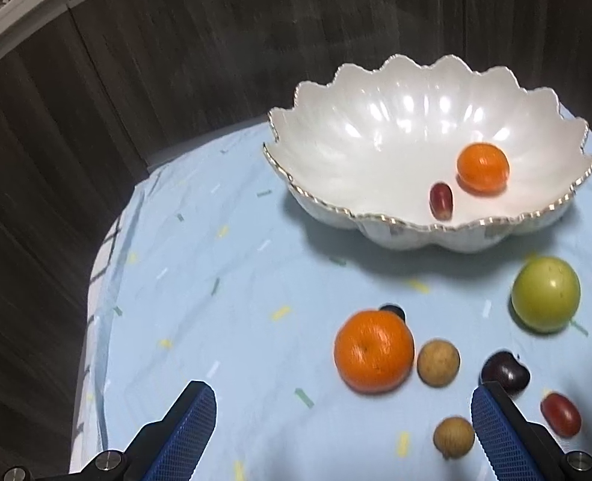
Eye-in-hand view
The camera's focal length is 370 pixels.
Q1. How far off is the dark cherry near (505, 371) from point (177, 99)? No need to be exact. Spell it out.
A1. twenty-three inches

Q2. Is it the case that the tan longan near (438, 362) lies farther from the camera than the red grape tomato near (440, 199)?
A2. no

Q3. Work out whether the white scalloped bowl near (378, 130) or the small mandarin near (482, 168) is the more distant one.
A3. the white scalloped bowl

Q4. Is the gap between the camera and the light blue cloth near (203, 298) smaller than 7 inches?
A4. no

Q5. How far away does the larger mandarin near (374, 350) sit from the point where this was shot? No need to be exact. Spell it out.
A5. eight inches

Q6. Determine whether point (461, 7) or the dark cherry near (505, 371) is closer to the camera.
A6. the dark cherry near (505, 371)

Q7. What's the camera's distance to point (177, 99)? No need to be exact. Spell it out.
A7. twenty-two inches

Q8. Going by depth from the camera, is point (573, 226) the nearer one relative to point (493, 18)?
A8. yes

